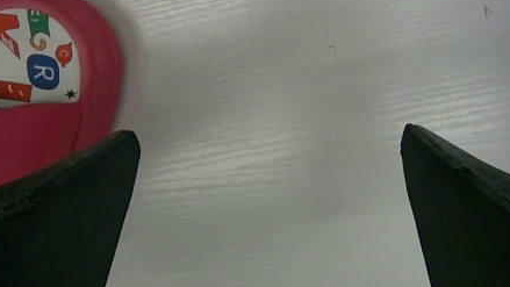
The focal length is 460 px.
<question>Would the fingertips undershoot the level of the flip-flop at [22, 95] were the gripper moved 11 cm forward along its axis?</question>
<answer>no</answer>
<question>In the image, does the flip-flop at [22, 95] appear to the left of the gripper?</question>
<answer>yes</answer>
